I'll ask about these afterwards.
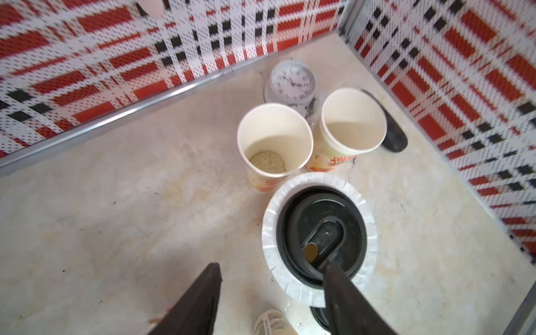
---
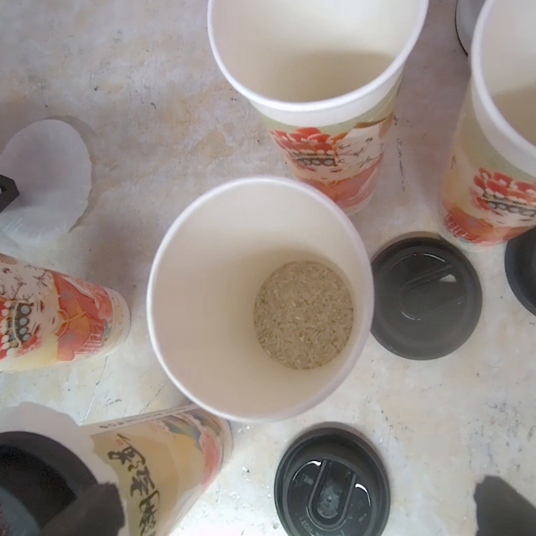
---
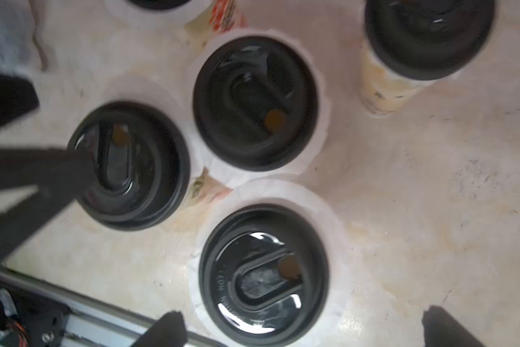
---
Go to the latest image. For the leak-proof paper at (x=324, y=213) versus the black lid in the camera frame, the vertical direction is up.
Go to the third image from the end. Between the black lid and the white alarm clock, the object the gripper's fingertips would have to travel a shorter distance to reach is the black lid.
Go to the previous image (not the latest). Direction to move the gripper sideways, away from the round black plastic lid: left.
